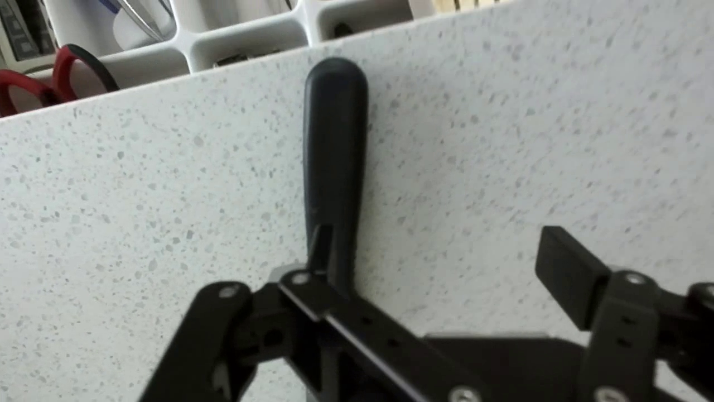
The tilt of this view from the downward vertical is 13 deg.
